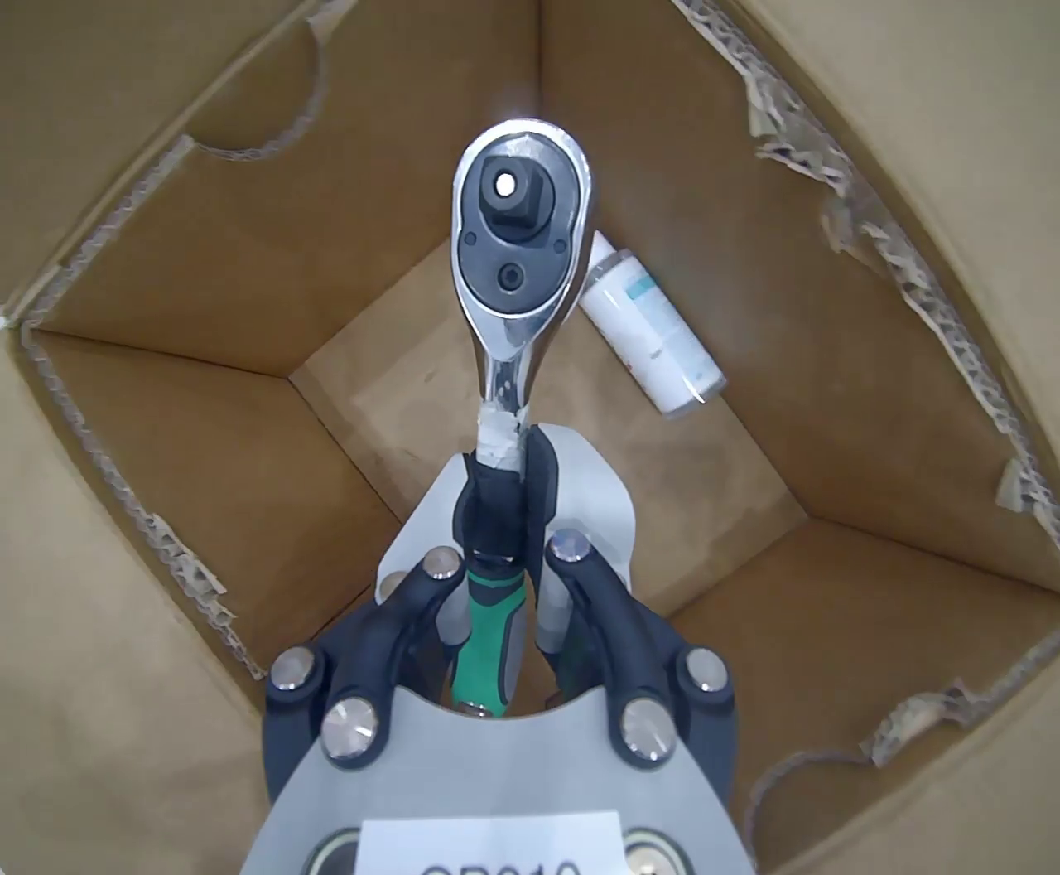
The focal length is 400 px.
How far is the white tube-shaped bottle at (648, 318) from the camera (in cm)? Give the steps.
Actual span ≈ 4.3 cm
Opposite edges: (611, 347), (670, 302)
Span in the image = √((670 - 611)² + (347 - 302)²) = 74 px
Depth = focal length × actual span / span in the image = 400 × 4.3 / 74 = 23.2 cm
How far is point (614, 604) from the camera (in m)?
0.07
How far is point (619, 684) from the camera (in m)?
0.06
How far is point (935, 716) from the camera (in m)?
0.12
